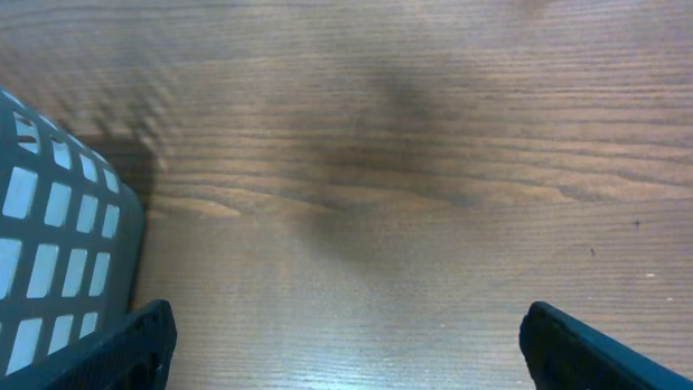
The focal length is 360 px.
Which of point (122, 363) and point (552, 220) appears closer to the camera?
point (122, 363)

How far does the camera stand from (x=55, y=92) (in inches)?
12.73

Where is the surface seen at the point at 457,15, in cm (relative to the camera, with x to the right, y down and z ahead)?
(9.5, -15.4, 30.9)

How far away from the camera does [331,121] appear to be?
29.4cm

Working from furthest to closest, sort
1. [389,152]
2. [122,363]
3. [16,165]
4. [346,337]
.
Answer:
[389,152] > [346,337] > [16,165] > [122,363]

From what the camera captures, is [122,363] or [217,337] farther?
[217,337]

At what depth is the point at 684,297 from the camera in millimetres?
241

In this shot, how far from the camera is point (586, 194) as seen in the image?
10.36 inches

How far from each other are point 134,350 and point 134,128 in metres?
0.279

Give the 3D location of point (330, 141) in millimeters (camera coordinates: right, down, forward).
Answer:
(-12, -42, 290)

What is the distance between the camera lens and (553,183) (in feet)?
0.876

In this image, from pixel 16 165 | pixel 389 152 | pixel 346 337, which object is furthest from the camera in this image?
pixel 389 152

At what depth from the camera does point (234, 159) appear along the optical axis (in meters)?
0.293

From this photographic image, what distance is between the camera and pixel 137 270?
0.277m

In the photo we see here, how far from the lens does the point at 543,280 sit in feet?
0.825

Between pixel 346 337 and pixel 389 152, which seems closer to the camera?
pixel 346 337

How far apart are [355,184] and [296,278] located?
0.083 metres

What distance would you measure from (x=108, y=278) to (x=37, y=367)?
20.0cm

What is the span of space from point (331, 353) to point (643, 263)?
22.3cm

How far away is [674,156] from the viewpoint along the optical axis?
265 millimetres

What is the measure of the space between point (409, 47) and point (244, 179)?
175 mm

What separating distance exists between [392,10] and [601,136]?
19.7 centimetres

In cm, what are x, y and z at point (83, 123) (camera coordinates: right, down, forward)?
(-22.9, -6.2, 31.3)
